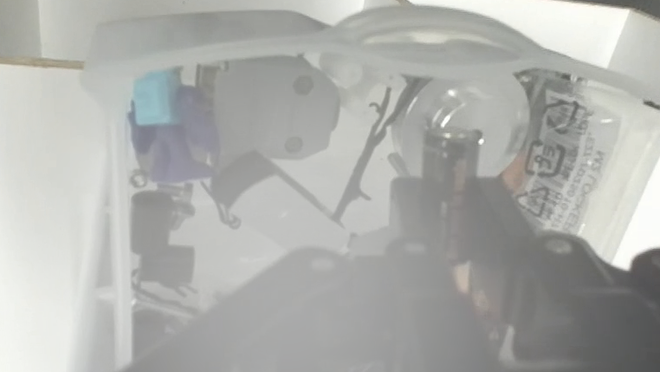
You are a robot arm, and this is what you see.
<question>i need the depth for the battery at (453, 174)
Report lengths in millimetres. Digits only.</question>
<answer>156</answer>
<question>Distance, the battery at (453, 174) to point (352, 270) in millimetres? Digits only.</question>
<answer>45</answer>
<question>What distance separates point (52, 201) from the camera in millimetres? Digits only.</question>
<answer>305</answer>
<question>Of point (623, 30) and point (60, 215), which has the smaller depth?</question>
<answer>point (60, 215)</answer>
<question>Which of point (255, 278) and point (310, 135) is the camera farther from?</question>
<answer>point (310, 135)</answer>
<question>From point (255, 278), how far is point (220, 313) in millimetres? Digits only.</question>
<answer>12</answer>
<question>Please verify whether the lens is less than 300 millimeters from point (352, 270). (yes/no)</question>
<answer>Yes</answer>
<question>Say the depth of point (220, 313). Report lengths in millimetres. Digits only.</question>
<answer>104</answer>
